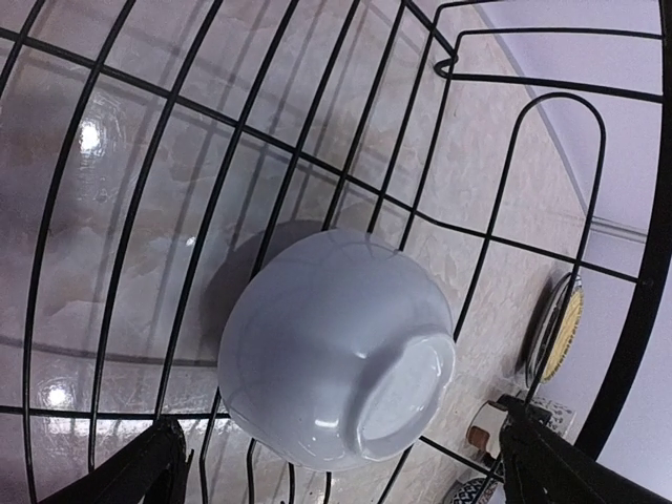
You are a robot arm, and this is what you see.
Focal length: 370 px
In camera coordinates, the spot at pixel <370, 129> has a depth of 0.192 meters.
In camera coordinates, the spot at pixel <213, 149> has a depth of 0.139 meters.
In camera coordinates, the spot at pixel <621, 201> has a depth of 0.584 meters.
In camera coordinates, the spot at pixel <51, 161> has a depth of 0.098 meters.
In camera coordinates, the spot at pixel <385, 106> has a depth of 0.196 meters.
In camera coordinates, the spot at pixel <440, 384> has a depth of 0.149 meters.
